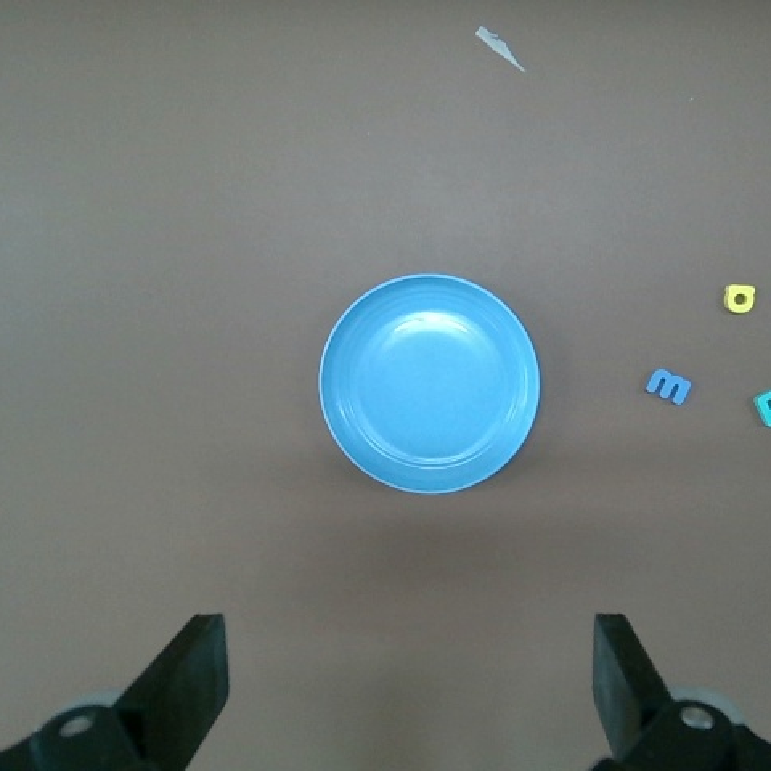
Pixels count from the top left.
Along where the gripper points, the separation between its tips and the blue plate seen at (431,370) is 0.414 m.
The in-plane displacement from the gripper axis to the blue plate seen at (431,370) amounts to 0.009 m left and 0.047 m up.
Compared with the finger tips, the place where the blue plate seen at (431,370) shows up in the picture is higher.
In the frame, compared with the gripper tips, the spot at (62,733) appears lower.
